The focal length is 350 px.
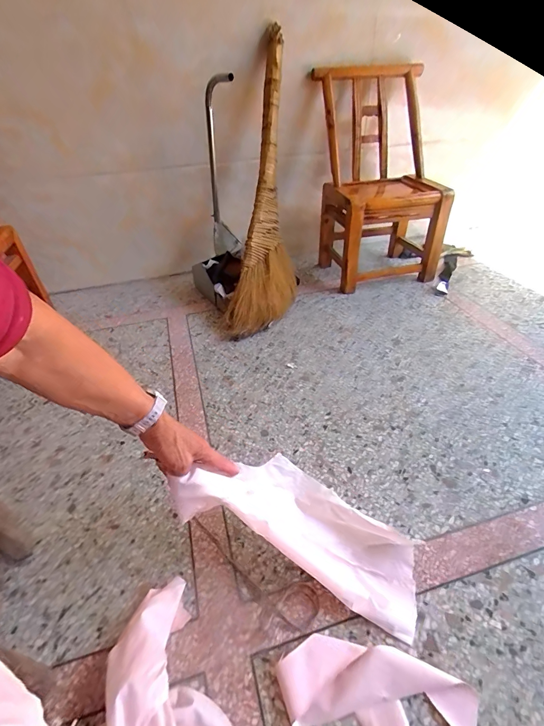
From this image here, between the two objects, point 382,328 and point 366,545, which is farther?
point 382,328

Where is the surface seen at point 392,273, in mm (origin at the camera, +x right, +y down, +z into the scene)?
(435, -322, 1277)

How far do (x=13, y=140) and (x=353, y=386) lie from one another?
127.1 cm

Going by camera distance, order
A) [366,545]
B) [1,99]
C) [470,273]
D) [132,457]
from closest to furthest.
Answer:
[366,545], [132,457], [1,99], [470,273]

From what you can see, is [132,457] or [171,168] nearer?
[132,457]

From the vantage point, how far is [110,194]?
1305 mm

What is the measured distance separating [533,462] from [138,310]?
1.22m

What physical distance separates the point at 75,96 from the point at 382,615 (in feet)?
5.00

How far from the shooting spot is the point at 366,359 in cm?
100.2

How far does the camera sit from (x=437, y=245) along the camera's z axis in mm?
1206

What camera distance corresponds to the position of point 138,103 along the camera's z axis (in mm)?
1130

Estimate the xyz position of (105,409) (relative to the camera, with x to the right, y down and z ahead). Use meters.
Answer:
(-0.198, 0.055, 0.420)

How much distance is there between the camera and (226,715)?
462mm

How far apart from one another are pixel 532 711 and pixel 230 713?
386 mm

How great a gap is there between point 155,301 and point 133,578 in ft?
3.08

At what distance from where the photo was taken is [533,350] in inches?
38.52

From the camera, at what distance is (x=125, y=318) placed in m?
1.25

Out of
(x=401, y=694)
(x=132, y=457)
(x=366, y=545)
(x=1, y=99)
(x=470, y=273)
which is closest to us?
(x=401, y=694)

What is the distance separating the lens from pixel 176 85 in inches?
42.86

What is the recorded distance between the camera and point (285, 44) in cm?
110.1

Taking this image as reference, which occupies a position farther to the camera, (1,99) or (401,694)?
(1,99)

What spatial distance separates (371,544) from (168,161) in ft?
4.21

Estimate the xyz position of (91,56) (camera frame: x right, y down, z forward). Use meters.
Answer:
(-0.538, -0.914, 1.053)
